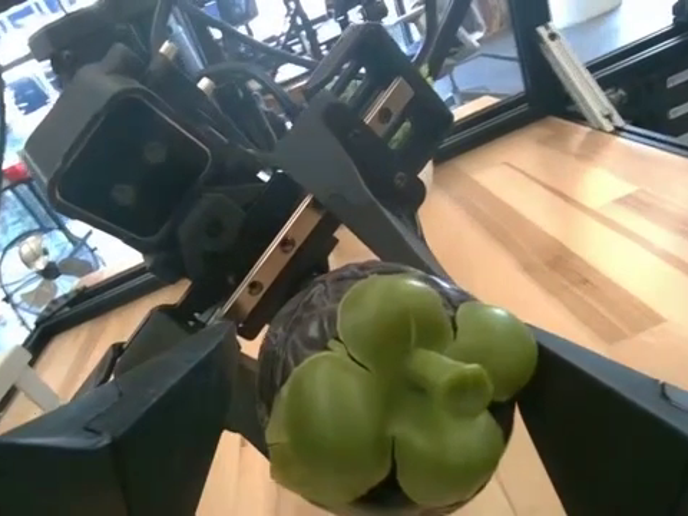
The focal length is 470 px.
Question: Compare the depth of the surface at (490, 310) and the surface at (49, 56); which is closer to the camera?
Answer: The surface at (490, 310)

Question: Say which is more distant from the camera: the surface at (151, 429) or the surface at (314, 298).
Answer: The surface at (314, 298)

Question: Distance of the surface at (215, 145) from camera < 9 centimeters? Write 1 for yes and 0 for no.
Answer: 0

